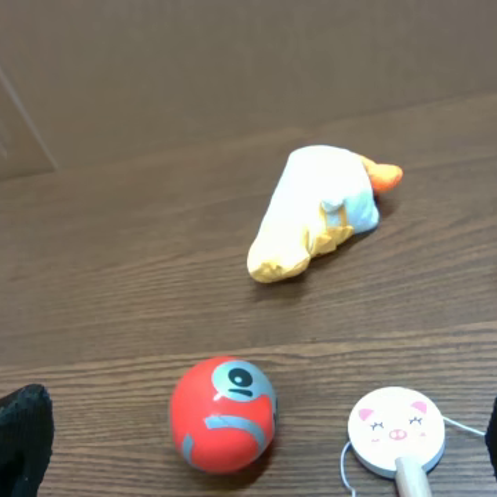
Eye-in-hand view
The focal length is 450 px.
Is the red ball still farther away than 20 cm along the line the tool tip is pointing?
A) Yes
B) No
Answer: B
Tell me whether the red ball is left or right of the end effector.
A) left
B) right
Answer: A
